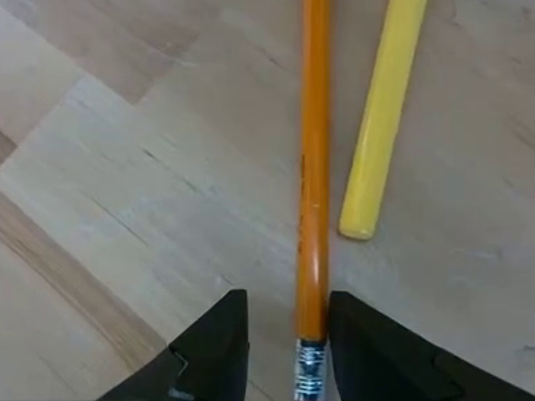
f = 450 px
the orange pencil located at (316, 172) depth value = 12 centimetres
the yellow highlighter located at (382, 110) left-right relation to gripper = right
fingertip advance needed to reach the yellow highlighter located at (382, 110) = 3 centimetres
Wrist camera up/down from the tool axis toward the orange pencil located at (316, 172) = up
vertical gripper jog to the yellow highlighter located at (382, 110) in wrist frame = up: 4 centimetres
